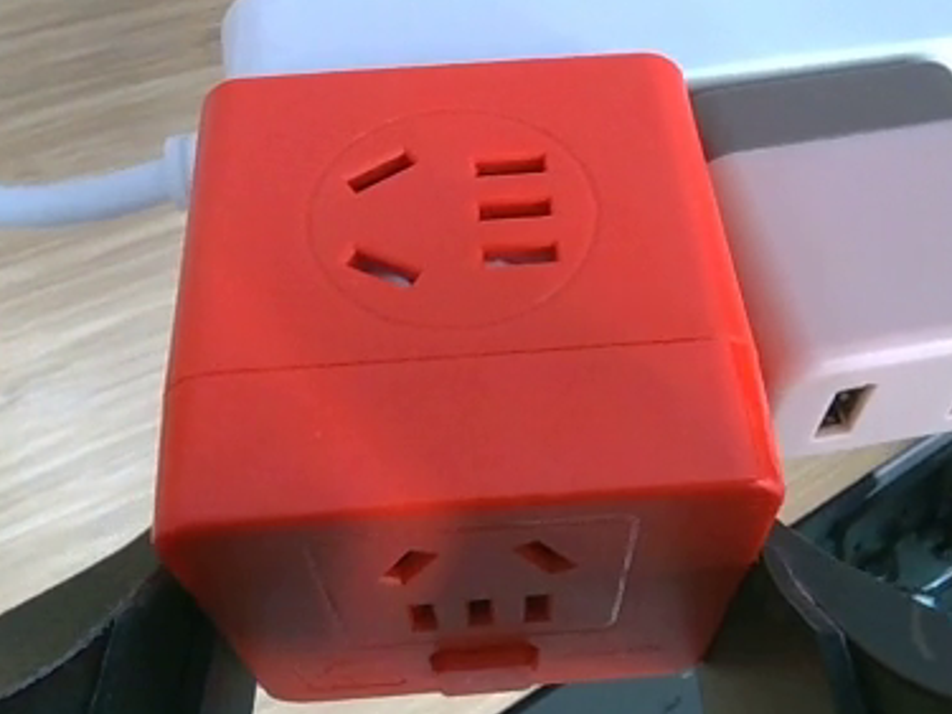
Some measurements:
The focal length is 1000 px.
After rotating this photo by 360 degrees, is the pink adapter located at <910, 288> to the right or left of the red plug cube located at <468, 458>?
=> right
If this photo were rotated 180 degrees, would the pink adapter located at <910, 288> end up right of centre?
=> no
